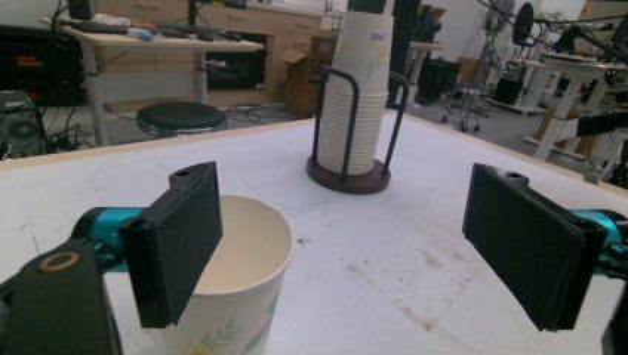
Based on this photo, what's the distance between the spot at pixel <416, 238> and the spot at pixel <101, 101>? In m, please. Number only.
1.745
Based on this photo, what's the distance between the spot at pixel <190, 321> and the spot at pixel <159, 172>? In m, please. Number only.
0.265
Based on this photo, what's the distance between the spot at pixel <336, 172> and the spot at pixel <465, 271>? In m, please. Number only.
0.176
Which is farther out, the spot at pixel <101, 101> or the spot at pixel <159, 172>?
spot at pixel <101, 101>
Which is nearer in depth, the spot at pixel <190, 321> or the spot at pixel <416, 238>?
spot at pixel <190, 321>
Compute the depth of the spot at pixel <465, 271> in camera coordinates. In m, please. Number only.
0.277
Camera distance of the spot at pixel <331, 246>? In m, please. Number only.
0.283
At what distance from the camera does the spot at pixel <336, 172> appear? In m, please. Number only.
0.388
